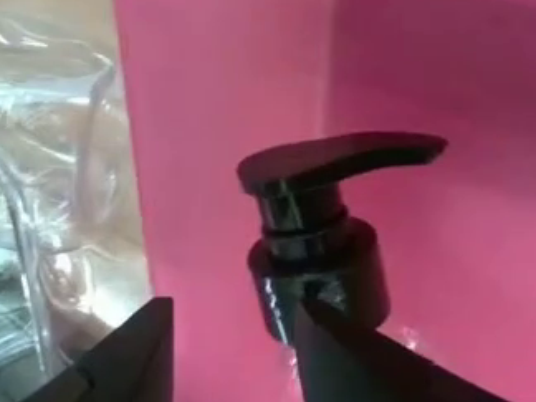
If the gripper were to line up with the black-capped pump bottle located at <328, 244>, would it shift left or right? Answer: For the black-capped pump bottle located at <328, 244>, it's right.
